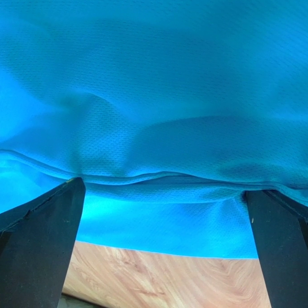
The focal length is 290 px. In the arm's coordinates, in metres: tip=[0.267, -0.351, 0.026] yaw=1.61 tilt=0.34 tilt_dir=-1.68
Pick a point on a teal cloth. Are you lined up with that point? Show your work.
Teal cloth: at (180, 86)
Going straight down, the gripper lands at: (165, 186)
Gap right in the image ≈ 0.001 m
Gap up in the image ≈ 0.054 m
Image right, in the arm's axes = (cos(yaw), sin(yaw)) = (cos(1.61), sin(1.61)) = (-0.039, 0.999)
Image up, in the arm's axes = (-sin(yaw), cos(yaw)) = (-0.999, -0.039)
Move = gap right · image right + gap up · image up = 0.001 · (-0.039, 0.999) + 0.054 · (-0.999, -0.039) = (-0.054, -0.001) m
New position = tip + move = (0.267, -0.351) + (-0.054, -0.001) = (0.213, -0.352) m
Length of the move = √((-0.054)² + (-0.001)²) = 0.054 m
Lined up (within 0.02 m)? 0.054 ≥ 0.02, so no
